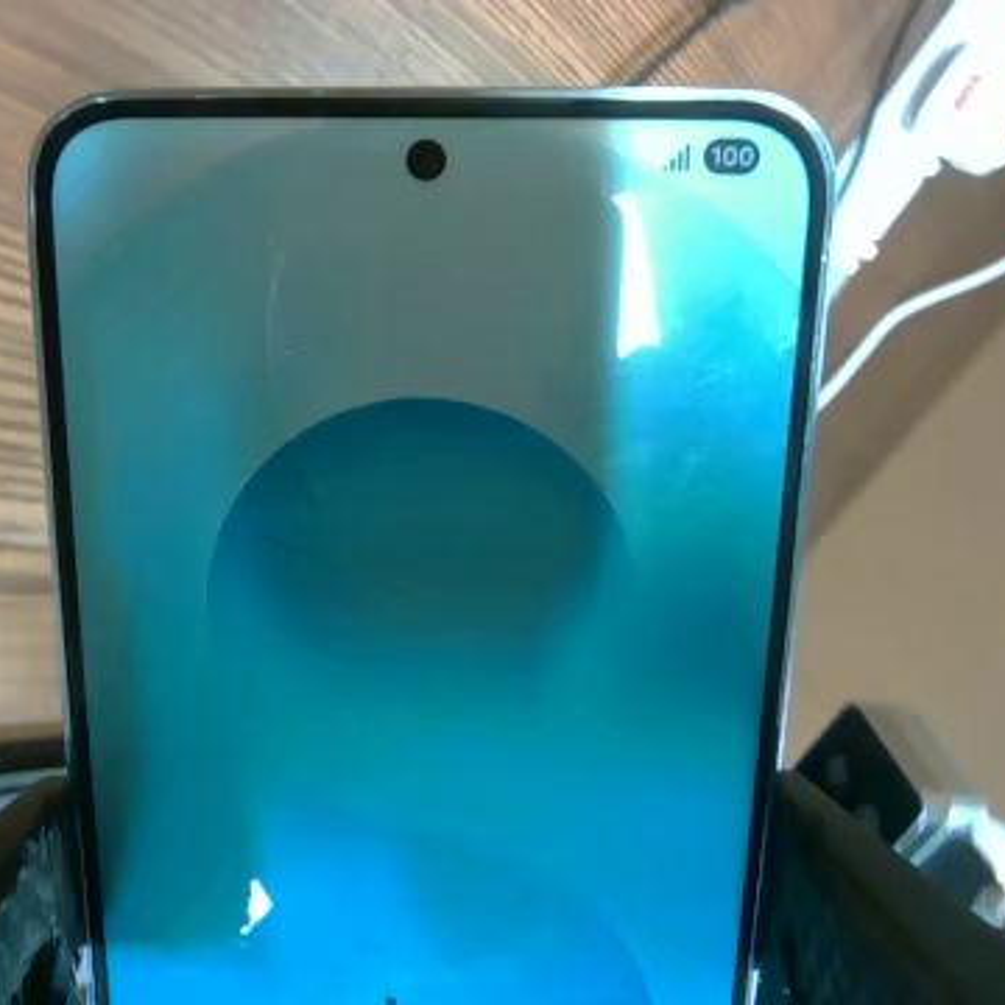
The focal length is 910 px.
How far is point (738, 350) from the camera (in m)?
0.080
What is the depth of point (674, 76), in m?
0.375
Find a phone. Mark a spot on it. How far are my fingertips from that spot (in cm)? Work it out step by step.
Where the fingertips would meet: at (411, 824), depth: about 9.5 cm
Phone: at (434, 311), depth: about 8.0 cm
Ahead = object depth - fingertip depth = 8.0 - 9.5 = -1.5 cm
Right of the fingertips: about 0.2 cm
Down from the fingertips: about -5.1 cm
Straight-line distance = sqrt(ahead^2 + right^2 + down^2) = sqrt((-1.5)^2 + 0.2^2 + (-5.1)^2) = 5.3 cm
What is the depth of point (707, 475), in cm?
8.3
